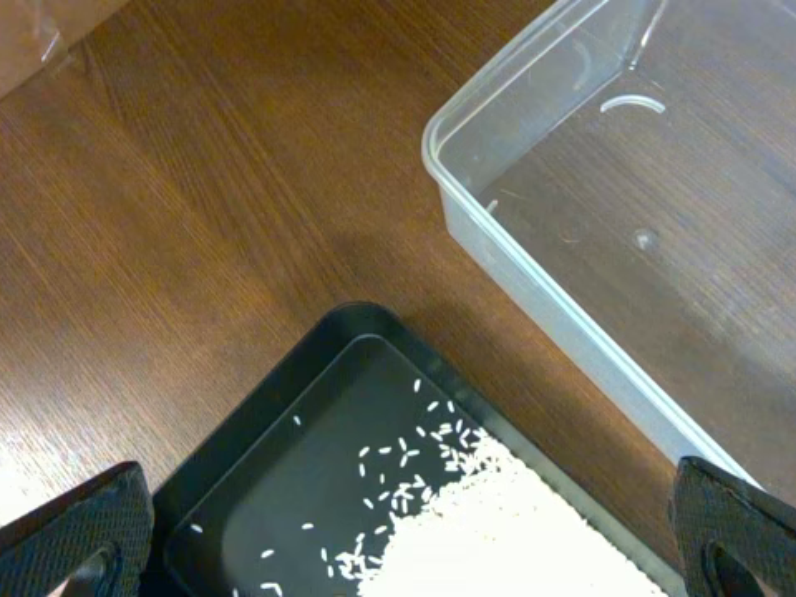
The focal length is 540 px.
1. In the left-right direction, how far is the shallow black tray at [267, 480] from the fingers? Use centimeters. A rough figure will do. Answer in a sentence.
The side offset from the fingertips to the shallow black tray at [267, 480] works out to 8 cm to the left.
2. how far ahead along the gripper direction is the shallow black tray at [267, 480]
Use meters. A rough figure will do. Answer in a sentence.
Looking down the gripper's axis, the fingertips are behind the shallow black tray at [267, 480] by 0.15 m.
